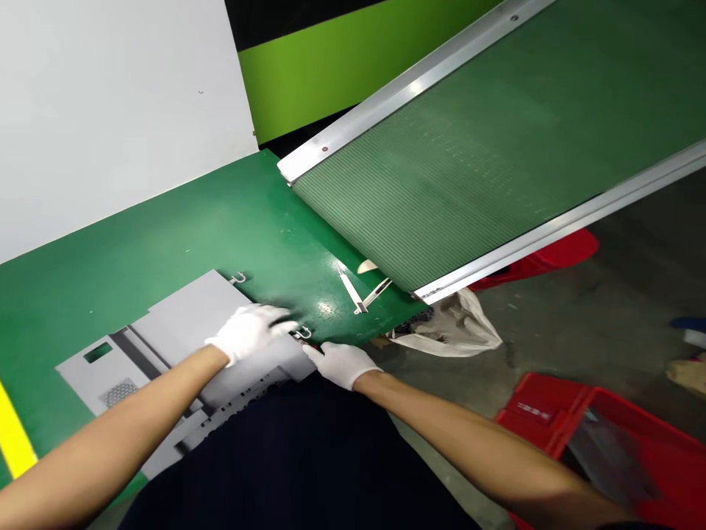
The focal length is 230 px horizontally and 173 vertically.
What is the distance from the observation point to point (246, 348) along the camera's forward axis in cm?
32.9

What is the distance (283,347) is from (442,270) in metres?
0.376

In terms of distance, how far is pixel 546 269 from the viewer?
1.168 m

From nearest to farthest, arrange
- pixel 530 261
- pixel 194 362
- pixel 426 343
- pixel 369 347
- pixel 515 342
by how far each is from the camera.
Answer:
pixel 194 362 < pixel 426 343 < pixel 530 261 < pixel 369 347 < pixel 515 342

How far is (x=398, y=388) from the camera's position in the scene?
386mm

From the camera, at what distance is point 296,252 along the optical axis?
1.897ft

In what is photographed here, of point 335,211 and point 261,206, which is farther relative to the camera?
point 261,206

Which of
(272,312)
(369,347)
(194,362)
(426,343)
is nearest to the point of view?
(194,362)

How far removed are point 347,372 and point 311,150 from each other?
58.3 centimetres

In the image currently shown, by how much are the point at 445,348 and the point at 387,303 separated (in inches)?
13.28

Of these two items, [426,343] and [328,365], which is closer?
[328,365]

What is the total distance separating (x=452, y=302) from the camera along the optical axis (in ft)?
3.280

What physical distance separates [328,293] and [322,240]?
7.01 inches

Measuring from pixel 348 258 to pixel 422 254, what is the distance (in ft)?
0.575

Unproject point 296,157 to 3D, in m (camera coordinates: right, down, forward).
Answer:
(-0.121, -0.308, 0.493)

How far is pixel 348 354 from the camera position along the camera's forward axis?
0.436 m

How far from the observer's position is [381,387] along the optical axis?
0.390 metres

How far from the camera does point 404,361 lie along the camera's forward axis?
1.338 m

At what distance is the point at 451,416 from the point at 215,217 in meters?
0.687

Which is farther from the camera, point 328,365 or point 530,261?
point 530,261

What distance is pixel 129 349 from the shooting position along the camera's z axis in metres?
0.395

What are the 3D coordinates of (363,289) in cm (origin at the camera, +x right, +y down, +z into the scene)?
(2.1, 7.9, 58.3)

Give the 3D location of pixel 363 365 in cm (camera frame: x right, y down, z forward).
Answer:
(1.6, 23.5, 42.5)
